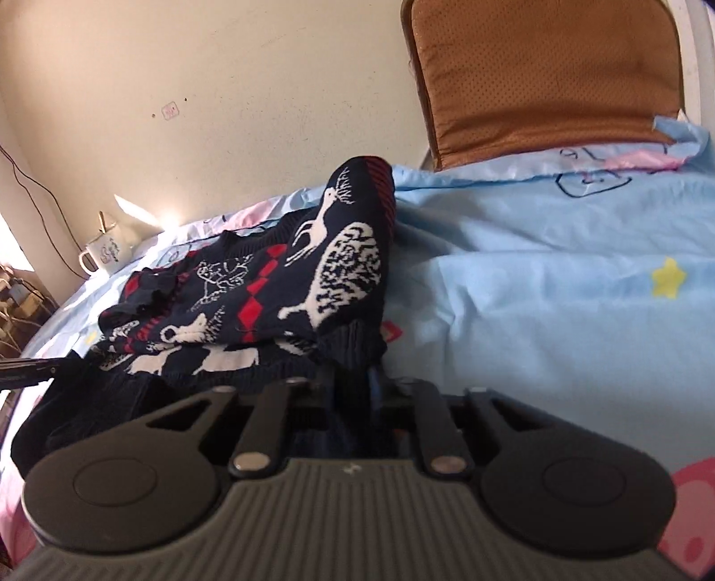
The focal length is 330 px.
Between the point at [377, 335] and the sweater at [277, 286], what's closest to the camera?
The point at [377, 335].

Camera distance of the point at [398, 333]? No need to be exact.
About 0.19 m.

Need depth of the point at [201, 334] from the camera. No need to be exact.
About 0.22 m.

Depth of the point at [153, 313] from the viewer? No need to be exact.
About 0.28 m.

